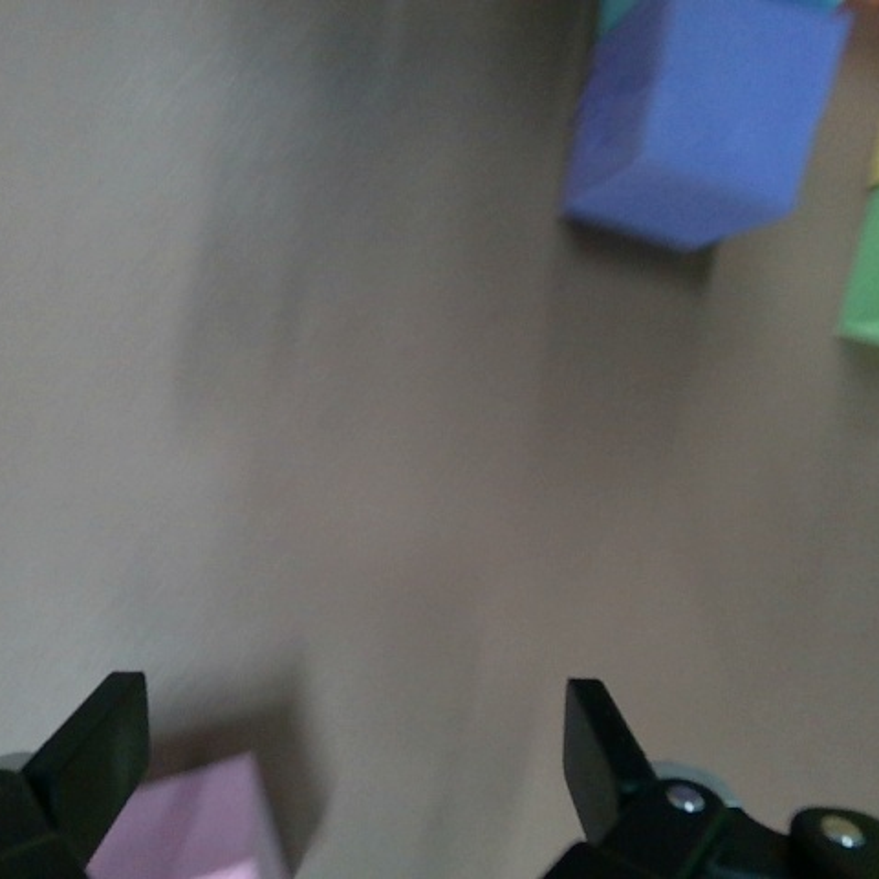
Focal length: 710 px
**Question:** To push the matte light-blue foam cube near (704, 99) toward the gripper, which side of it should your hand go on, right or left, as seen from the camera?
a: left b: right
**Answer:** b

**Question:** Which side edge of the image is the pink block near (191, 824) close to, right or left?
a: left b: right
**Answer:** a

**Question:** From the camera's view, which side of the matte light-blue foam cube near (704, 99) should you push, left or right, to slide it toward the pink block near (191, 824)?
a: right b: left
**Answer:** a

